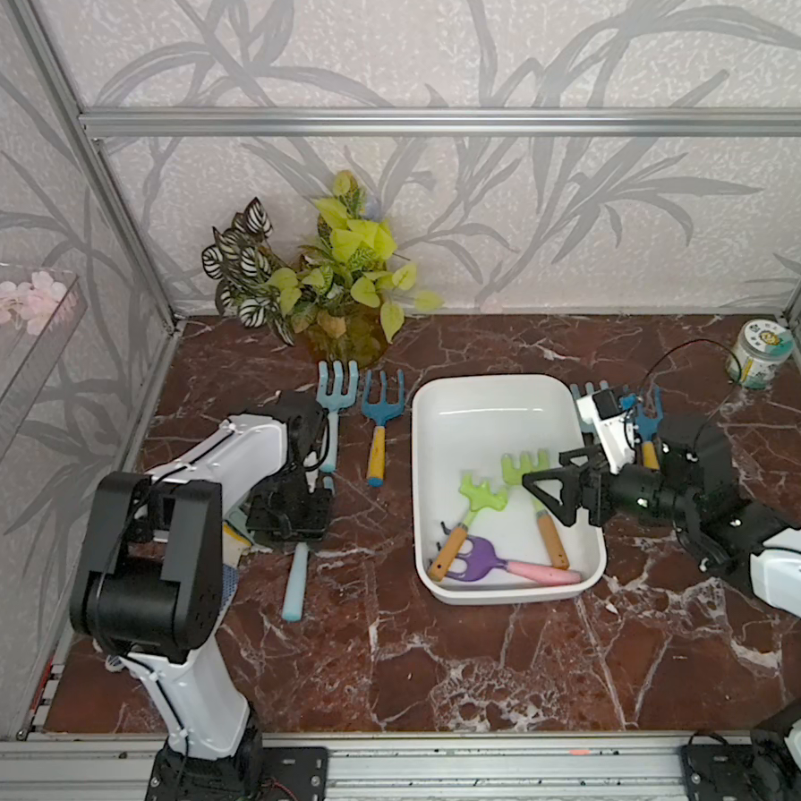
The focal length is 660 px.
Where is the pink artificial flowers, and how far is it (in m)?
(39, 302), 0.772 m
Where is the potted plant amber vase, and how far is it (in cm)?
(342, 302), 100.8 cm
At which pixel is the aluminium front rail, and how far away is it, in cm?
(34, 785), 76.9 cm
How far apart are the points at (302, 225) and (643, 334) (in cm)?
63.7
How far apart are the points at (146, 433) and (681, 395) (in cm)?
89.3
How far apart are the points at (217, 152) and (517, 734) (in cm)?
91.7
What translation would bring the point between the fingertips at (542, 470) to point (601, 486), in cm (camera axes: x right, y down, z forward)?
5.0, 0.2, -9.8
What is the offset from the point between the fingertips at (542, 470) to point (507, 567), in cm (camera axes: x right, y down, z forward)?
-3.5, 14.8, 9.4
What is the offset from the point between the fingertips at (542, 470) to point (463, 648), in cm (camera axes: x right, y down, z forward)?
-9.7, 23.6, 4.2
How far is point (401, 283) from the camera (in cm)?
99.6
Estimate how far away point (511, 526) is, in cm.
95.9
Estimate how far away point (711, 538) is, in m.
0.63
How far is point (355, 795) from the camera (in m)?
0.75
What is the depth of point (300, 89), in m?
0.94
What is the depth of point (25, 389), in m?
0.68
